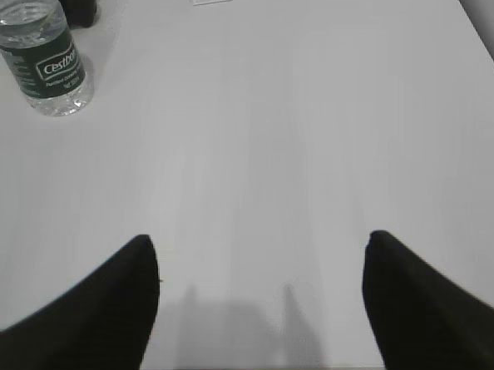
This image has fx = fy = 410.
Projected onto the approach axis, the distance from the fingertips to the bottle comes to 9 inches.
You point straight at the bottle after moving 7 inches left and 1 inch up.
